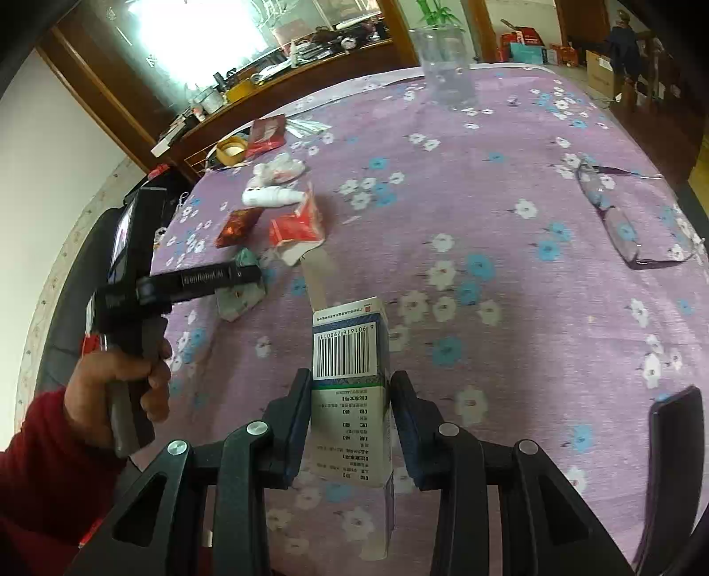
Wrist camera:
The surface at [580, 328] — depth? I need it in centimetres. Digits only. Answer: 14.6
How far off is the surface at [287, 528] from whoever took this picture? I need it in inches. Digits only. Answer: 6.0
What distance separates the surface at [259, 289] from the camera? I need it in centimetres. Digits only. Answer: 27.4
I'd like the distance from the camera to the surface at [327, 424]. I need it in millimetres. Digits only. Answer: 101
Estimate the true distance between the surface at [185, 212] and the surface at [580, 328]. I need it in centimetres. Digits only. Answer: 67.1
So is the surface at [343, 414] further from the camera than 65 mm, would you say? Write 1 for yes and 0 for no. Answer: 1
